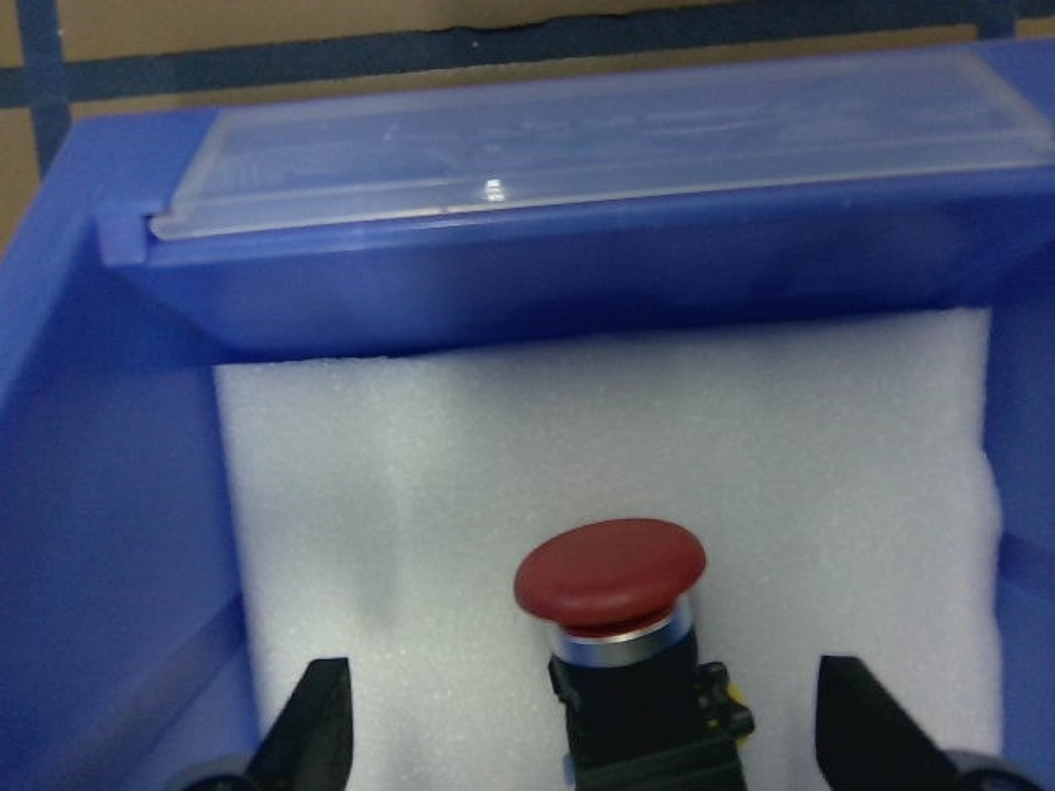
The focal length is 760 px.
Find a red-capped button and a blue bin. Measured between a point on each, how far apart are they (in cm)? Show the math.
Red-capped button: pixel (602, 577), depth ≈ 14.1 cm
Blue bin: pixel (192, 239), depth ≈ 13.0 cm
Offset across the image ≈ 9.3 cm
Depth offset = 14.1 - 13.0 = 1.1 cm
Total distance = sqrt(offset across the image^2 + depth offset^2) = sqrt(9.3^2 + 1.1^2) = 9.4 cm
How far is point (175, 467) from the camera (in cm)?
14.8
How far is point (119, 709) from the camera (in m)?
0.126
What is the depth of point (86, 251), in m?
0.126
